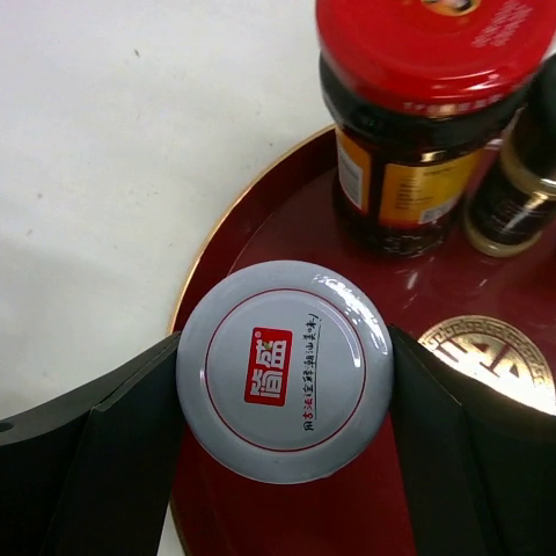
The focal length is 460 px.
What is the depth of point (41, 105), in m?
0.296
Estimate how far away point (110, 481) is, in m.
0.085
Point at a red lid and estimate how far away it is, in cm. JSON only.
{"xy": [429, 58], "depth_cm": 11.4}
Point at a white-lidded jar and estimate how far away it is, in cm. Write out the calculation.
Location: (285, 371)
Opposite edges: (284, 261), (284, 482)
Apparent span = 482 - 261 = 221 px
Real span ≈ 5.8 cm
Depth = focal length × real span / apparent span = 460 × 5.8 / 221 = 12.1 cm
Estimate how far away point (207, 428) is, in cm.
11.8
